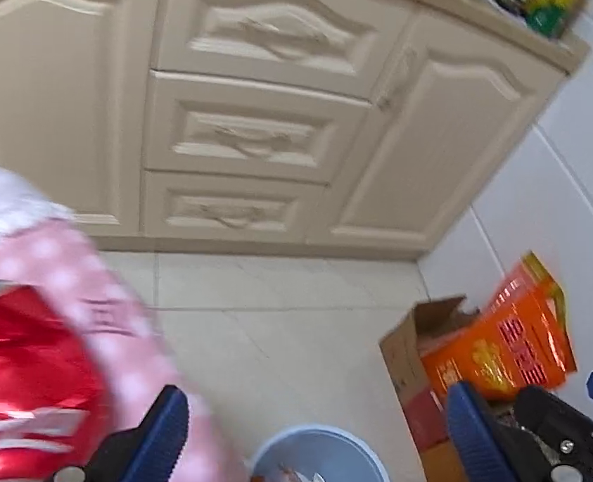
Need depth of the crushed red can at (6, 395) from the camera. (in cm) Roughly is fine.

approx. 14 cm

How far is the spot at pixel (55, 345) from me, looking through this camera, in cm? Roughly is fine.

approx. 16 cm

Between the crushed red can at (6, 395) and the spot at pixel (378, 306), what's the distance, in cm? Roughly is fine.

approx. 111 cm

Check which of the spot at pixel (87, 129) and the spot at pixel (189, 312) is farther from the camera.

the spot at pixel (189, 312)

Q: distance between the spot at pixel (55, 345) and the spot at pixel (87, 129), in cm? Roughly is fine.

approx. 68 cm

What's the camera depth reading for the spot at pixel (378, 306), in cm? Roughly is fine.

approx. 118 cm

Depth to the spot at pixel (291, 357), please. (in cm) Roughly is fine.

approx. 101 cm

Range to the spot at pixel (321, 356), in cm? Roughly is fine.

approx. 104 cm

